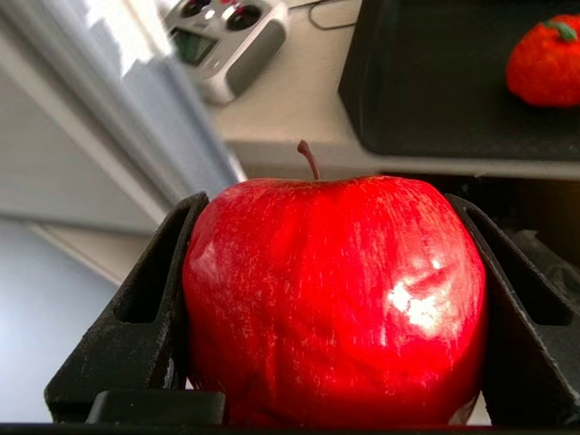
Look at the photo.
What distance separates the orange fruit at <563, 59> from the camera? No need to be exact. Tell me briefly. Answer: Close to 320 mm.
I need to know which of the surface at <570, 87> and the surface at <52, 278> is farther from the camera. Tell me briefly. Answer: The surface at <52, 278>, I'd say.
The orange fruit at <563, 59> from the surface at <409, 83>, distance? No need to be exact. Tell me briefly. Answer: Somewhere around 143 mm.
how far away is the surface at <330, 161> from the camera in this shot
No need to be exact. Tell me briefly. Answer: Somewhere near 428 mm.
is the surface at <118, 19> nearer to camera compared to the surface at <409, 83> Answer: yes
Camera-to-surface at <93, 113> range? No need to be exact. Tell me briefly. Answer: About 271 mm from the camera.
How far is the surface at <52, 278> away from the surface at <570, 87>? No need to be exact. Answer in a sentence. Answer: It comes to 927 mm.
